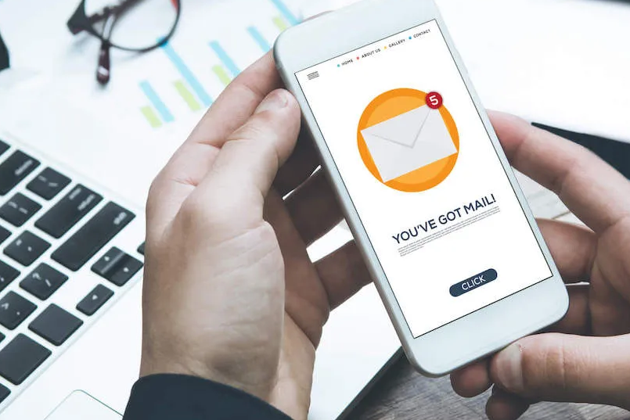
Calculate the distance from the surface at (174, 411) to the shift key at (92, 236). [centimetres]

They're about 11.3 centimeters apart.

i need the depth for the smartphone at (421, 178)
[centimetres]

Depth: 44.0 centimeters.

Hey, which is nearer the camera, the shift key at (92, 236) or the surface at (174, 411)?

The surface at (174, 411) is the nearer one.

i need the depth for the surface at (603, 210)
[centimetres]

Close to 43.5 centimeters.

